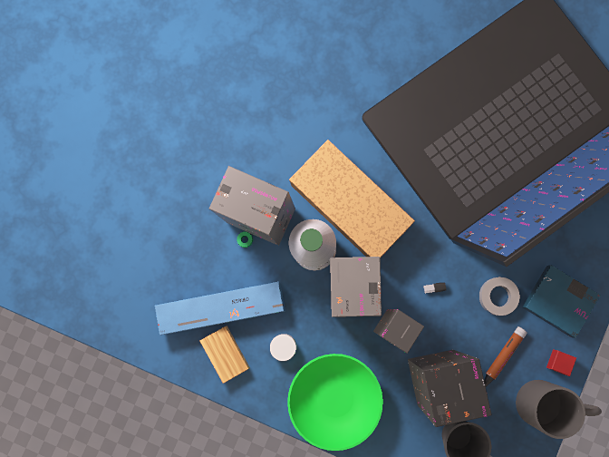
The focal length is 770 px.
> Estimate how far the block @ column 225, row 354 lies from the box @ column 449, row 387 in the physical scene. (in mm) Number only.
366
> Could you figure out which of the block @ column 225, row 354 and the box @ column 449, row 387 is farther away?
block
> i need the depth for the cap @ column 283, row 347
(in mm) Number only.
1156
